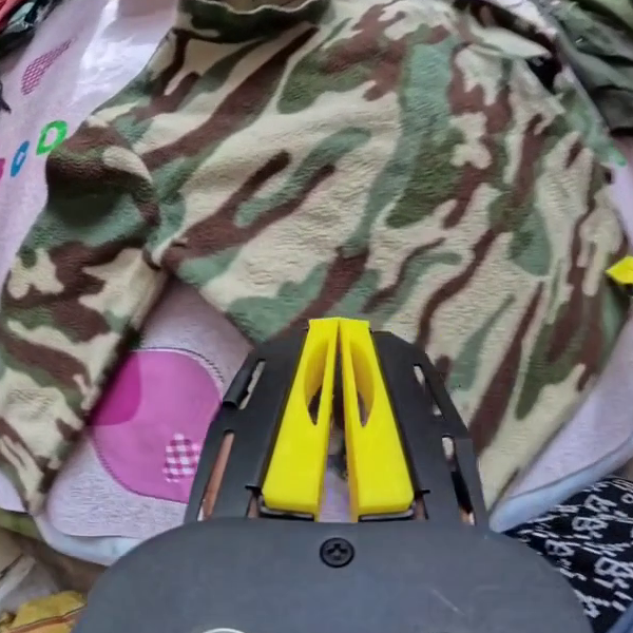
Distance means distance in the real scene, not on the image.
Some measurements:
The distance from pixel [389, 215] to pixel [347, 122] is 9.0 cm.
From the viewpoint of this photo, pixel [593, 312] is 23.2 cm away.
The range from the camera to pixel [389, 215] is 22.3 cm.
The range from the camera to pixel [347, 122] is 22.2 cm.
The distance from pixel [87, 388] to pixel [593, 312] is 48.7 cm.
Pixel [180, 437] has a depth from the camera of 20.6 cm.
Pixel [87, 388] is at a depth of 19.8 cm.
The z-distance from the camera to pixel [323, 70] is 22.1 cm.
